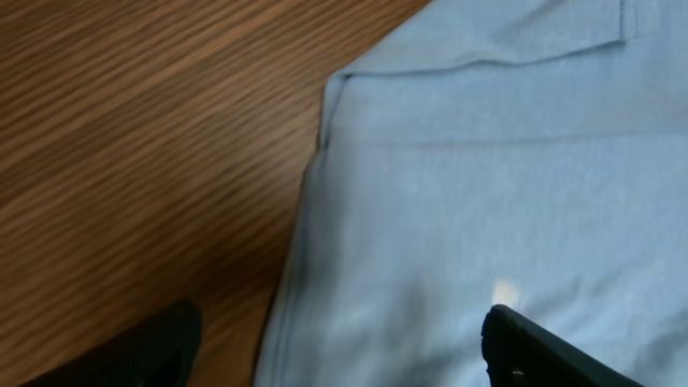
<question>Give me the depth of point column 650, row 48.</question>
<answer>Approx. 17.4 cm</answer>
<question>How far is point column 258, row 262 from where the picture was taken?</question>
<answer>Approx. 13.5 cm</answer>
<question>What is the depth value of point column 433, row 267?</question>
<answer>Approx. 14.8 cm</answer>
<question>Depth estimate for point column 129, row 197, please.</question>
<answer>Approx. 12.9 cm</answer>
